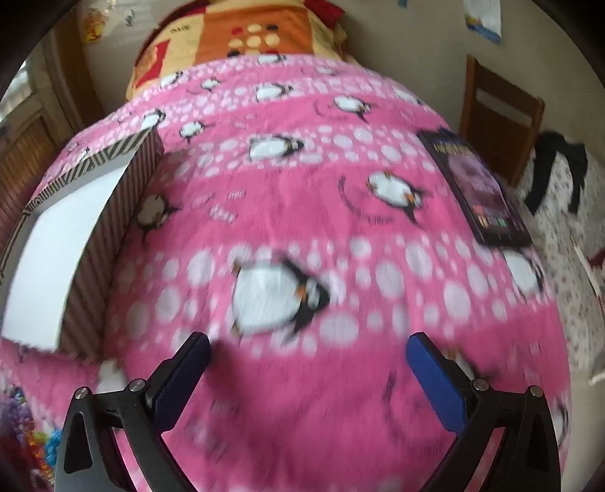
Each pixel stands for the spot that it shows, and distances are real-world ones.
The segment joining the point at (261, 121) and the point at (314, 100) has a length of 0.072 m.
The estimated depth of the point at (314, 100) from the camera is 0.229 m.
Checking the point at (121, 228) against the point at (416, 397), the one with less depth is the point at (416, 397).
The point at (442, 139) is at a depth of 0.203 m.
